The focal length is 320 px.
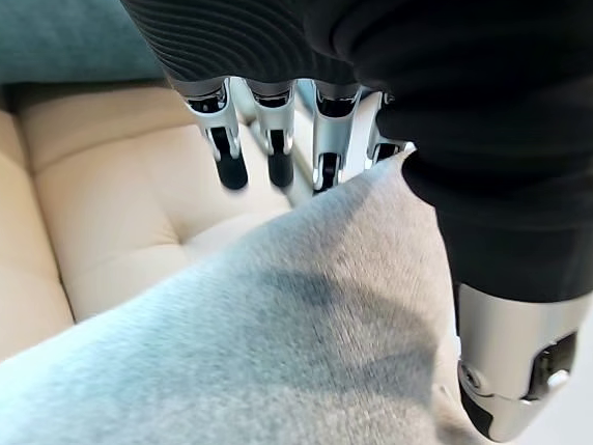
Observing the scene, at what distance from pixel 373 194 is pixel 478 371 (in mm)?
58

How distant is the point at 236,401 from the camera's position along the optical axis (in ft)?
0.245

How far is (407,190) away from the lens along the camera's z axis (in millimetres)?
105

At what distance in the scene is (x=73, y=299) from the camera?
45.2 centimetres

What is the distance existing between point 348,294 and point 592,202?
56mm

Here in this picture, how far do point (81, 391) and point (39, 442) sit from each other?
13mm

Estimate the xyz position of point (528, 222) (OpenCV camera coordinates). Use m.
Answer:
(0.036, 0.000, 0.050)

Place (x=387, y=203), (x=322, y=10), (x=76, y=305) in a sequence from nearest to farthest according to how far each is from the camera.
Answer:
1. (x=322, y=10)
2. (x=387, y=203)
3. (x=76, y=305)

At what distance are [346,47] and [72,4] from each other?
1.720 feet

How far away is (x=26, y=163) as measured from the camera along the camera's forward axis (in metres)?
0.512

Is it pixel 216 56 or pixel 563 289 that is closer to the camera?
pixel 563 289

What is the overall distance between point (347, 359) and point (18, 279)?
0.497 meters

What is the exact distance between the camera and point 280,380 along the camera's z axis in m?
0.079

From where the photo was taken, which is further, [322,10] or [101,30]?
[101,30]

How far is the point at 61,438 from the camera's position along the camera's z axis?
0.228 feet

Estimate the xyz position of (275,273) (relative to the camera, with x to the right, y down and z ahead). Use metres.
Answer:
(-0.006, 0.014, 0.089)

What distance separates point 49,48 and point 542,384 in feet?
1.918

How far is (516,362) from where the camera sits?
0.230ft

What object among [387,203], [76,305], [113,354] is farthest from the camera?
[76,305]

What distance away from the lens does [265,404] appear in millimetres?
76

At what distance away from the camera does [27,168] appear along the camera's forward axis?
1.677ft

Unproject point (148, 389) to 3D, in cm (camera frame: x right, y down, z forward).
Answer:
(-3.3, 3.8, 7.2)

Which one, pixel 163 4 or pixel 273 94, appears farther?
pixel 273 94
